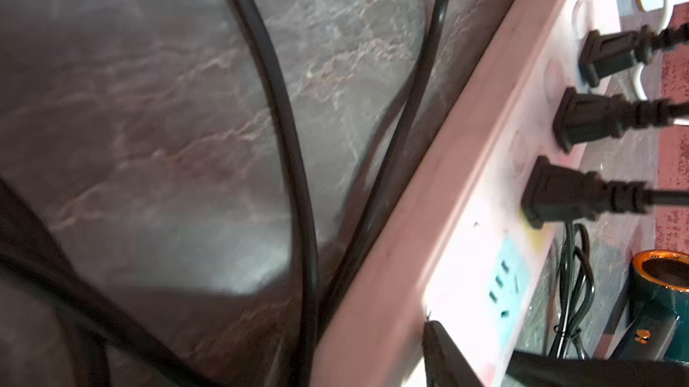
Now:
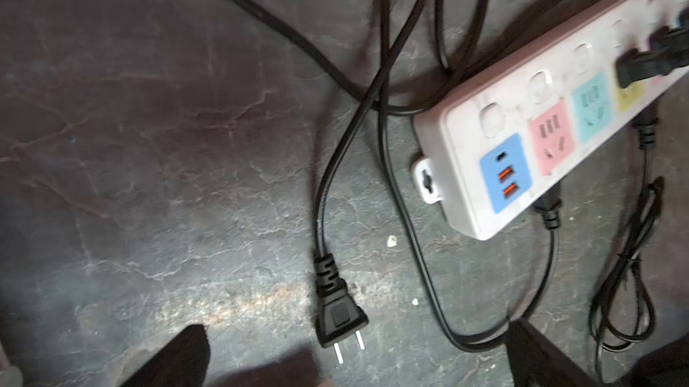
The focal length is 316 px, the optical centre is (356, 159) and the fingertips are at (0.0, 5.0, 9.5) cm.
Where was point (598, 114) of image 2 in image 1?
[515, 288]
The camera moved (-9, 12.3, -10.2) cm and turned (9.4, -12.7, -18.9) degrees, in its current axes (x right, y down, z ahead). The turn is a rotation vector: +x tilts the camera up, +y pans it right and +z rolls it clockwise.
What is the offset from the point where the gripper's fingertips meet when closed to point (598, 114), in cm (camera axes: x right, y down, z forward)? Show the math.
In image 1: (515, 288)
Lens distortion: small
With the camera's turn undone = (515, 288) rotated by (-9.4, 12.7, 18.9) degrees = (562, 450)
Shift in y = 450 − 114 = 336 px
Pixels from centre = 450 − 159 = 291 px
Depth = (focal length × move down − pixels from centre × move ahead) ÷ shift = (316 × 12.3 − 291 × (-10.2)) ÷ 336 = (3886.8 − (-2968.2)) ÷ 336 = 6855 ÷ 336 = 20.4 cm
Right of the camera = (x − centre x) × depth ÷ focal length = (598 − 356) × 20.4 ÷ 316 = 15.6 cm
Down from the camera = (y − centre y) × depth ÷ focal length = (114 − 159) × 20.4 ÷ 316 = -2.9 cm
Offset = (right, down, depth) − fingertips = (15.6, -2.9, 20.4) − (0.0, 5.0, 9.5) = (15.6, -7.9, 10.9) cm
Between the fingers? no
